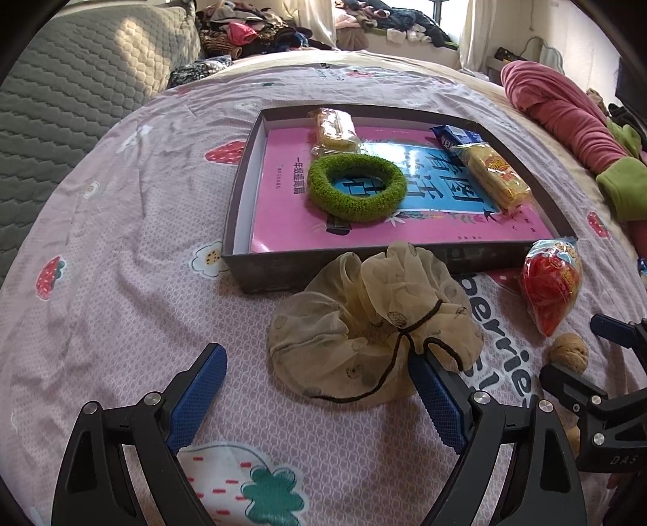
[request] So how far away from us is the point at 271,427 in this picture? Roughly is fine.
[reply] roughly 0.10 m
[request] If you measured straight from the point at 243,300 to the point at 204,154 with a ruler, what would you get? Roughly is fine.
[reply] roughly 0.21 m
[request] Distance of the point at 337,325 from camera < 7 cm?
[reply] no
